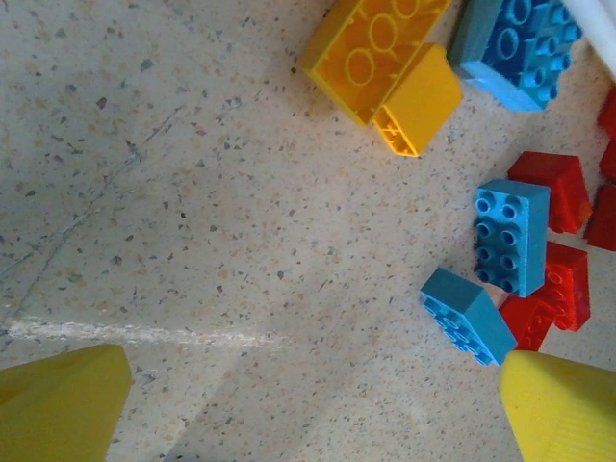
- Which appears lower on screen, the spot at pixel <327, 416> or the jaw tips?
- The spot at pixel <327, 416>.
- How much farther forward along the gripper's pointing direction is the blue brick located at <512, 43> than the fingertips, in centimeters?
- 12.6 centimeters.
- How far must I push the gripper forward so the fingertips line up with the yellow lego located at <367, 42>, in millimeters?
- 87 millimeters.
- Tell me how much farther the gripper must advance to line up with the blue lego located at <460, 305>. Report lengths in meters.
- 0.092 meters.
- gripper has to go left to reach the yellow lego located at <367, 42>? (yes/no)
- No.
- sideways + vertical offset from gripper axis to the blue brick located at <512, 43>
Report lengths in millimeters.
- Right 91 millimeters and up 72 millimeters.
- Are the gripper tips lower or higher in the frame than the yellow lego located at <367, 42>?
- Lower.
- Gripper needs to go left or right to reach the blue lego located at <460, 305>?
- Right.
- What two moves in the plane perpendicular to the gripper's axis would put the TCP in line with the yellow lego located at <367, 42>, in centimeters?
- Right 1.9 centimeters and up 7.2 centimeters.
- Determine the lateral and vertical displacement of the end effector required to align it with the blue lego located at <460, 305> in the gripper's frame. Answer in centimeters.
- Right 7.8 centimeters and down 5.2 centimeters.
